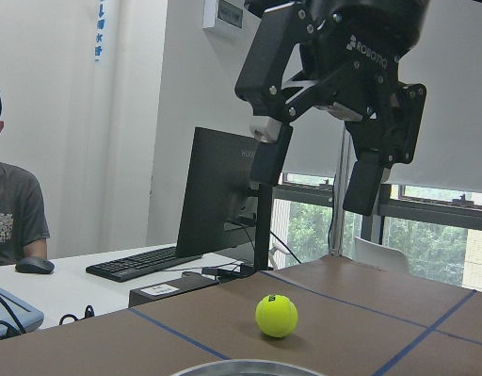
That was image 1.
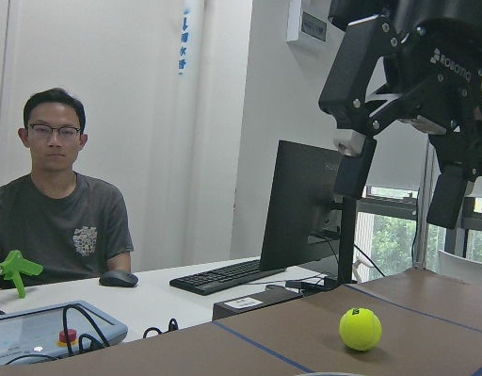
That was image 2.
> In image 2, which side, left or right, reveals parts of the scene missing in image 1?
left
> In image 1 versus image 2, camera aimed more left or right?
right
